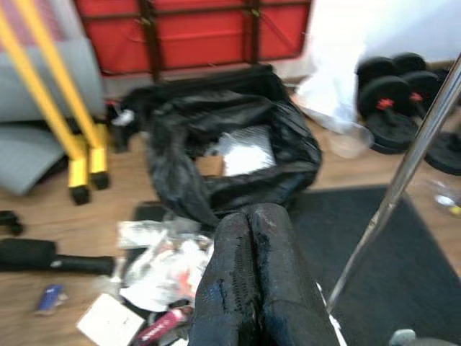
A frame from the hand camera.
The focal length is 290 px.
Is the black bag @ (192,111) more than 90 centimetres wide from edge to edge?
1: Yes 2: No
2

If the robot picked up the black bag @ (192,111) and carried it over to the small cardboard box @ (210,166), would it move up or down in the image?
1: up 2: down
2

